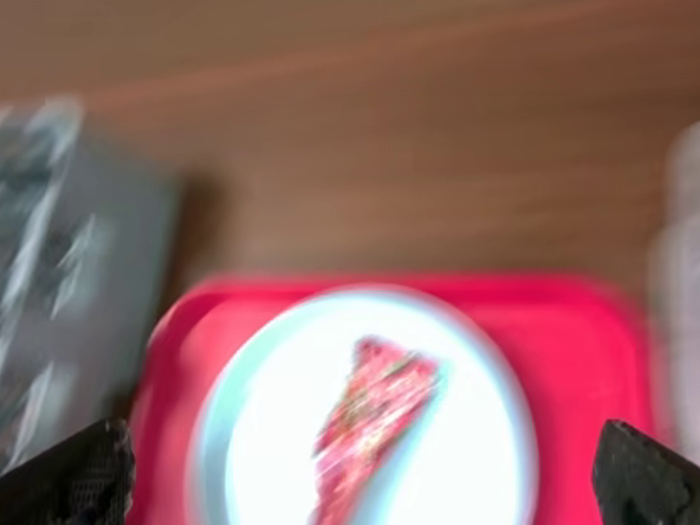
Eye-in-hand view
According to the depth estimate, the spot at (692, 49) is 32.3 cm from the camera.
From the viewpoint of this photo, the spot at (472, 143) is 35.3 cm away.
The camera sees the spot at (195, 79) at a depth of 46.5 cm.
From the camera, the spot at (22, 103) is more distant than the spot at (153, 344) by 20.1 cm.
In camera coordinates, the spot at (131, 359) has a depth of 36.3 cm.
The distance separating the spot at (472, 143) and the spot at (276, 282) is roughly 15.7 cm.
